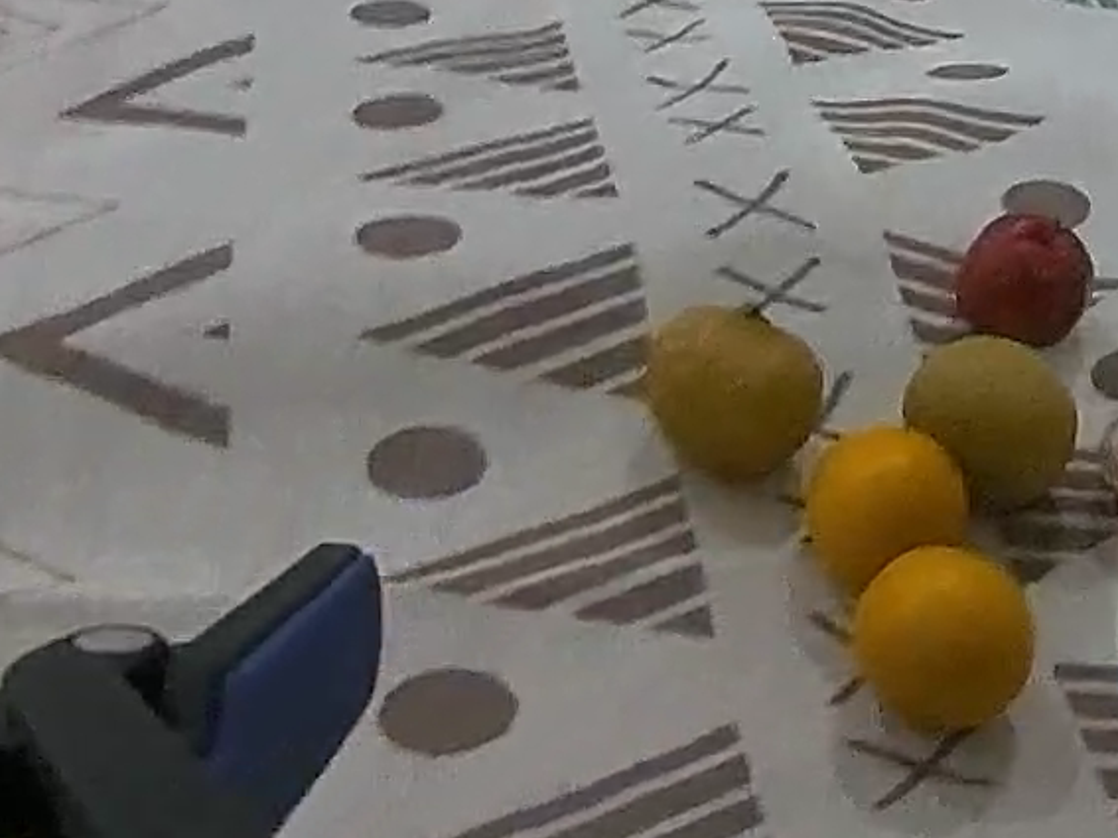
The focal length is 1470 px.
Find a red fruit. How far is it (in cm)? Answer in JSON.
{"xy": [1020, 286], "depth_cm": 25.6}
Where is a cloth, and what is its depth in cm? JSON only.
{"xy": [121, 190], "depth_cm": 26.5}
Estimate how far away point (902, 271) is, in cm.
27.0
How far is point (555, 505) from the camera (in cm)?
22.2
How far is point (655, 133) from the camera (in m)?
0.30
